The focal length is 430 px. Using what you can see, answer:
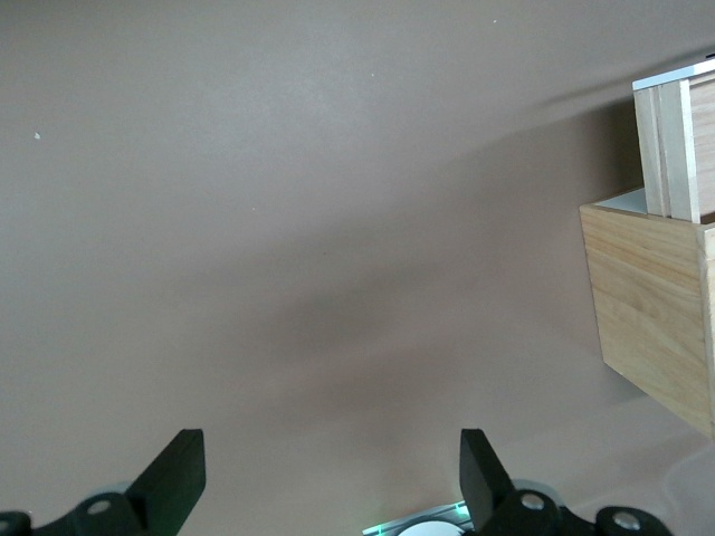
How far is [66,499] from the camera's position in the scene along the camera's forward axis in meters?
0.65

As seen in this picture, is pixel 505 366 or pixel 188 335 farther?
pixel 505 366

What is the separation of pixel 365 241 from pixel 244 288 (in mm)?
177

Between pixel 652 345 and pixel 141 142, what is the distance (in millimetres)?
683

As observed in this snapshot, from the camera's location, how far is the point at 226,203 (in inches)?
21.88

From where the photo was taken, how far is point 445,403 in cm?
66.9

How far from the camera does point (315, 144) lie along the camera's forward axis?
0.55 meters

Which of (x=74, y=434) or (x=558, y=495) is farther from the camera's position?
(x=558, y=495)

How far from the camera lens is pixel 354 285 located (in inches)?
23.75

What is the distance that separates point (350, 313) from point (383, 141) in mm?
237

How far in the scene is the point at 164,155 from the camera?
1.748ft

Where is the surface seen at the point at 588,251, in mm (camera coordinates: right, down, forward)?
(327, -31, 620)

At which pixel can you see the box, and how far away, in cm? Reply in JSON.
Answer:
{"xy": [654, 303], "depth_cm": 51.3}

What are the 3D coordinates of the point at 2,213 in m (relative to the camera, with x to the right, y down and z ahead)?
(-0.444, -0.073, 0.532)

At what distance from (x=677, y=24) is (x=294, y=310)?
2.036 ft

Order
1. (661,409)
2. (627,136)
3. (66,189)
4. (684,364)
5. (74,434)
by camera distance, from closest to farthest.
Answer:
(684,364), (66,189), (627,136), (74,434), (661,409)

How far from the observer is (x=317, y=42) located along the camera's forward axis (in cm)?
51.5

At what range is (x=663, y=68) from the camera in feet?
1.84
